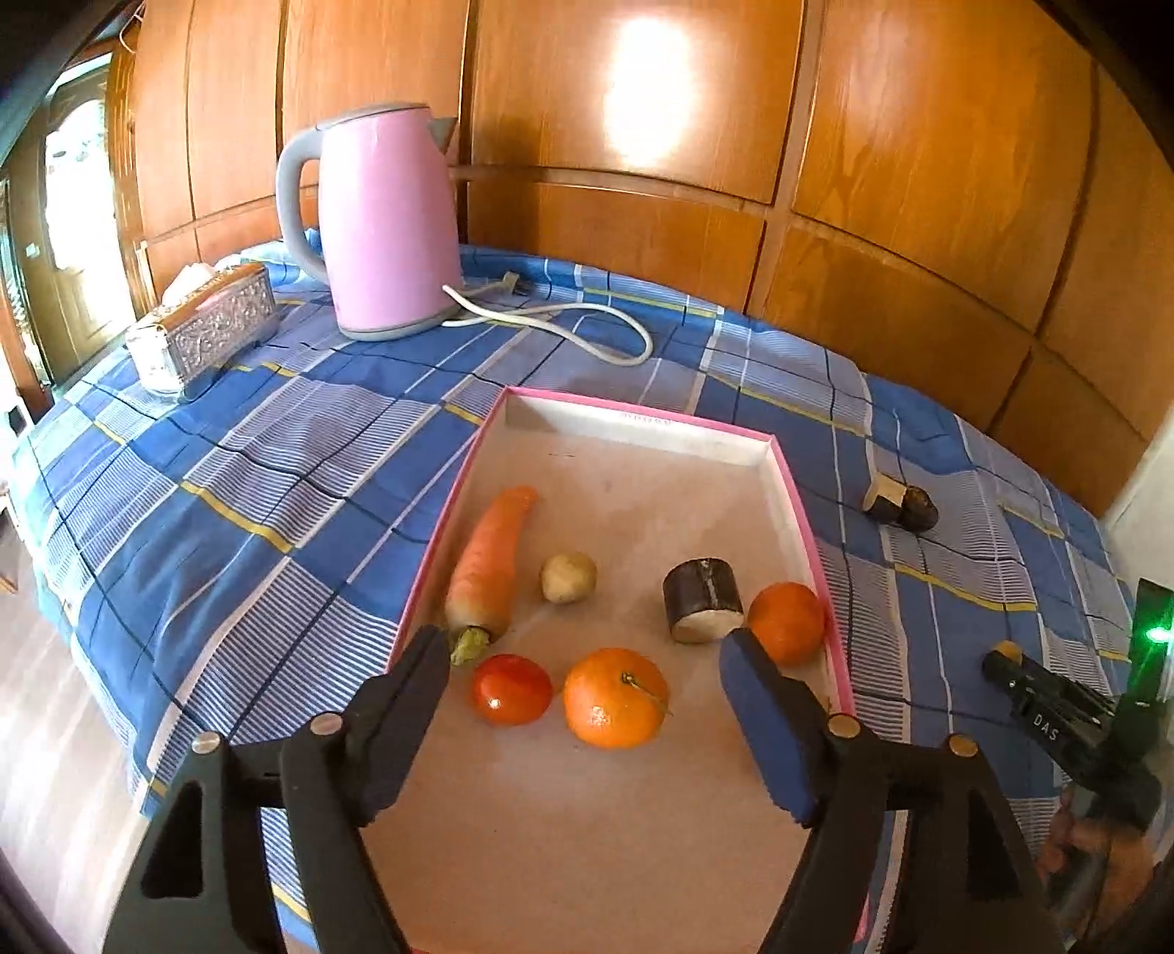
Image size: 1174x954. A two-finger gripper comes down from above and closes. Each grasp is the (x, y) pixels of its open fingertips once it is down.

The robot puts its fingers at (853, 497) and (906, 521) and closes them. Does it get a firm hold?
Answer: Yes

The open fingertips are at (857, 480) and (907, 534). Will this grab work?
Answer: Yes

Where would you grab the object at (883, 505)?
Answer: [[853, 483], [904, 534]]

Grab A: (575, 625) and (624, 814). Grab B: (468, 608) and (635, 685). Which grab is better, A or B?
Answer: A

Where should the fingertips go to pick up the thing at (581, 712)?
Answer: [[541, 679], [677, 742]]

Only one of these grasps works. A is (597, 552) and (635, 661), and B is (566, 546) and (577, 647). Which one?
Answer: B

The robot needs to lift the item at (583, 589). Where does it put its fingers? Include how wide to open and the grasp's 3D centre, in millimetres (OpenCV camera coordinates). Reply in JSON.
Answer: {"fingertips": [[554, 542], [583, 652]], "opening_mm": 64, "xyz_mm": [-7, 39, 211]}

